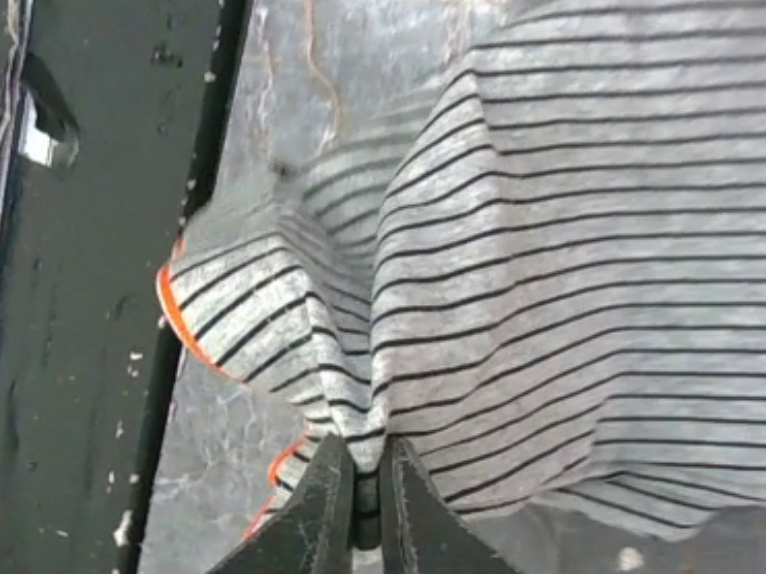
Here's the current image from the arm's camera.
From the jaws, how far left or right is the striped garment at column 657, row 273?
right 7.1 centimeters

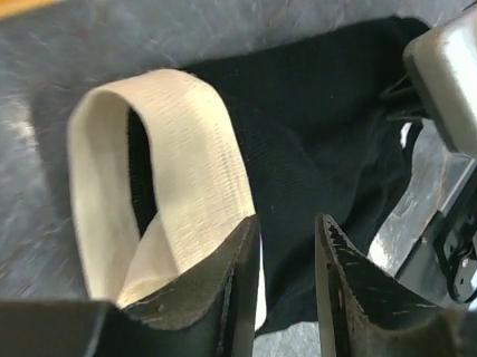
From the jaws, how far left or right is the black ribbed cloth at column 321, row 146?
right 1.7 centimeters

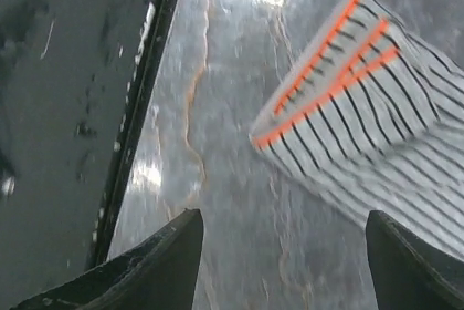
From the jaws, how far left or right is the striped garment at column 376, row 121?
right 4.4 centimeters

